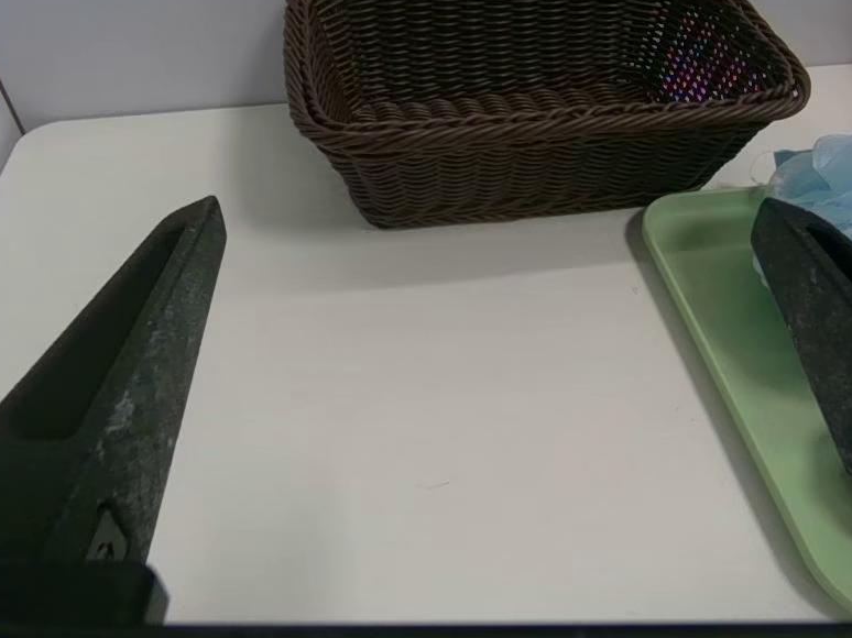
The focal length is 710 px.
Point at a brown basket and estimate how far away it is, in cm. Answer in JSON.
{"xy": [526, 86], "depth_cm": 56.0}
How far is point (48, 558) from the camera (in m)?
0.061
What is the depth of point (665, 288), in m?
0.416
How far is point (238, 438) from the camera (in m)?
0.352
